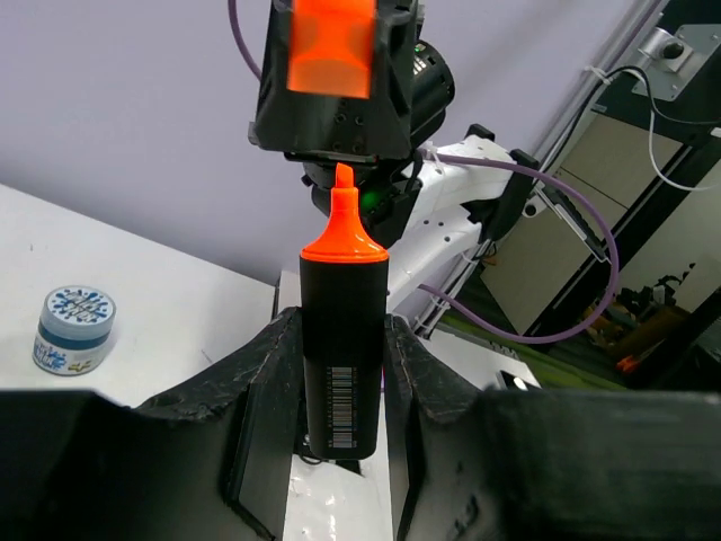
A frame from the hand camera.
the short black marker at pixel x=344, y=351 length estimate	0.101 meters
gripper opening for the short black marker at pixel x=344, y=351	0.026 meters
distance camera to the cap at pixel x=329, y=47	0.141 meters
the round grey-blue roll at pixel x=74, y=329 end-to-end length	0.092 meters
